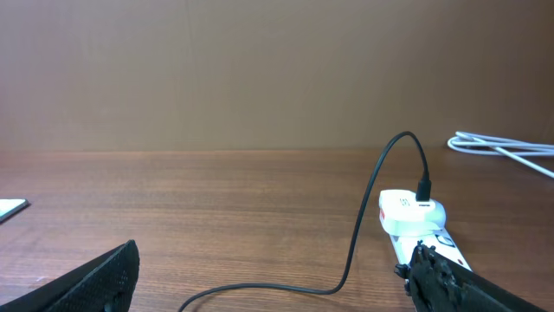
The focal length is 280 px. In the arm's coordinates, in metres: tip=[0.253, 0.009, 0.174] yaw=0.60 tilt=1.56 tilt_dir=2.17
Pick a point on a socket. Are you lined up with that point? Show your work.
Socket: pixel (414, 217)
Spot straight below the gripper: below the picture
Gap right in the picture ~ 0.153 m
Gap up in the picture ~ 0.188 m
Picture right, in the arm's axes = (cos(yaw), sin(yaw)) = (cos(0.60), sin(0.60)) = (0.825, 0.565)
Picture up, in the arm's axes = (-sin(yaw), cos(yaw)) = (-0.565, 0.825)
Move = gap right * picture right + gap up * picture up = 0.153 * (0.825, 0.565) + 0.188 * (-0.565, 0.825) = (0.020, 0.242) m
New position = tip + move = (0.253, 0.009) + (0.020, 0.242) = (0.273, 0.251) m
Length of the move = sqrt(0.020**2 + 0.242**2) = 0.243 m
Lined up (within 0.02 m)? 0.243 >= 0.02, so no
